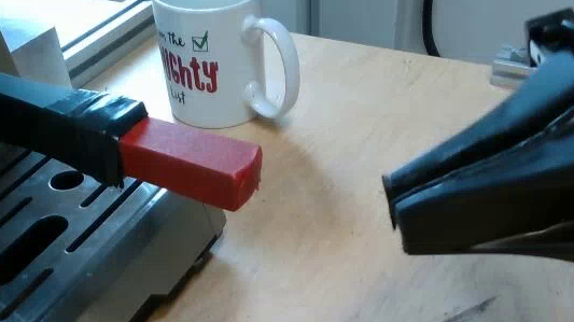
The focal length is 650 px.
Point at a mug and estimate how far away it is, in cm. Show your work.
Pixel: (210, 55)
Edges: (161, 59), (291, 37)
Apparent size = √((291 − 161)² + (59 − 37)²) = 132 px
Real size ≈ 10.3 cm
Distance from the camera = focal length × real size / apparent size = 650 × 10.3 / 132 = 50.7 cm
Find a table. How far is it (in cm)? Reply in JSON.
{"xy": [358, 304], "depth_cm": 37.2}
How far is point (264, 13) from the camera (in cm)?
126.8
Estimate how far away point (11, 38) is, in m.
0.46
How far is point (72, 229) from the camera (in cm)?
33.9
